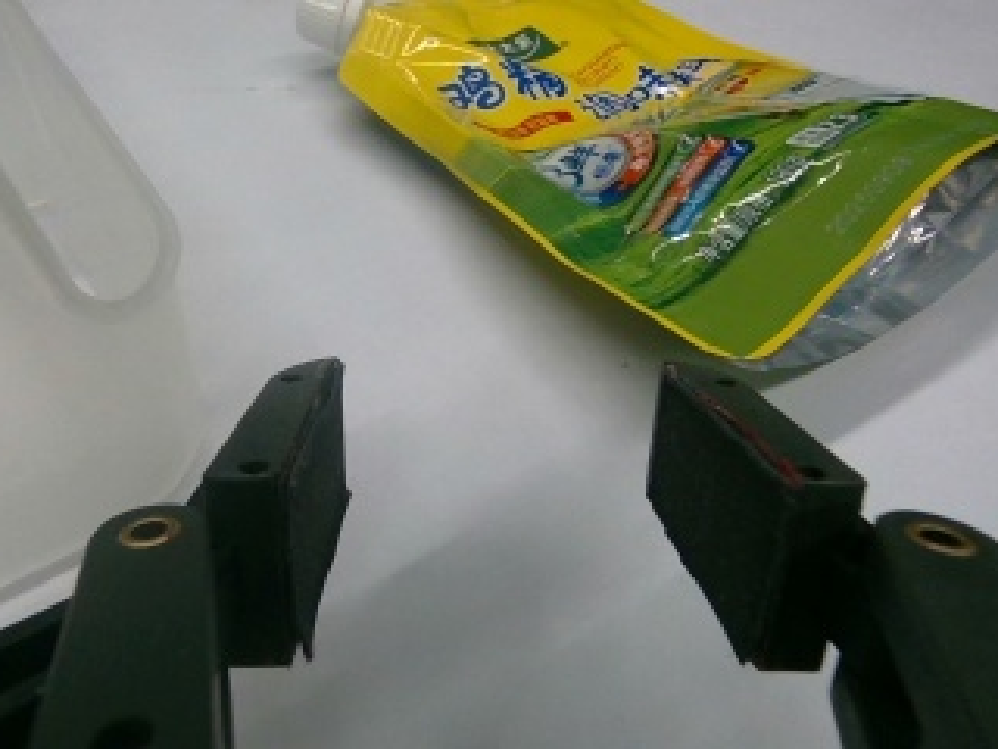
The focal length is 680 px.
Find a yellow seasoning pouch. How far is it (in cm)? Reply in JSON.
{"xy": [775, 195], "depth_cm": 14.0}
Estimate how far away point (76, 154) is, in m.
0.202
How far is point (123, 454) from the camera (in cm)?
13.3
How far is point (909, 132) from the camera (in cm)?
14.1
